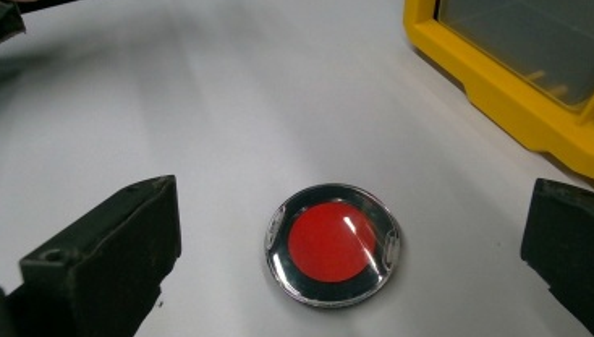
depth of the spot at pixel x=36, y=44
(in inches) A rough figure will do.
I'd estimate 14 inches.
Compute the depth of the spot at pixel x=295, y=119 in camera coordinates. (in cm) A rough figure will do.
23 centimetres or so.
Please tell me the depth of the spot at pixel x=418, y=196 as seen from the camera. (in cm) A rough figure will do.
18 centimetres.
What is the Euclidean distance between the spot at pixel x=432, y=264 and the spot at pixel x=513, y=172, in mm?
~72 millimetres
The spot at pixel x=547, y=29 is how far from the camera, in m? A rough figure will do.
That's 0.17 metres.
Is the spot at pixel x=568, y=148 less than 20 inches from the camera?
yep
